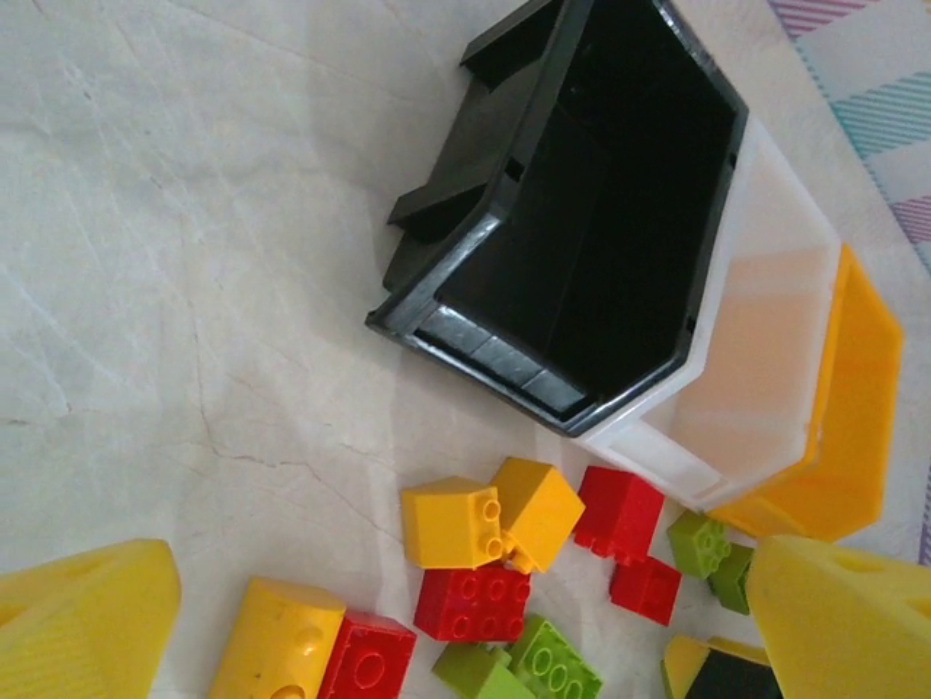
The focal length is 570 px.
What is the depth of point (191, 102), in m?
0.202
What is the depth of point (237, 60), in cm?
21.2
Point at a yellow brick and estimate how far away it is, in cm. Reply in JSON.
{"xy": [451, 513], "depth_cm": 23.8}
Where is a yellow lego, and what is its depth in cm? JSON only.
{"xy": [280, 647], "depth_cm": 18.8}
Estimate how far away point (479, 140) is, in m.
0.227
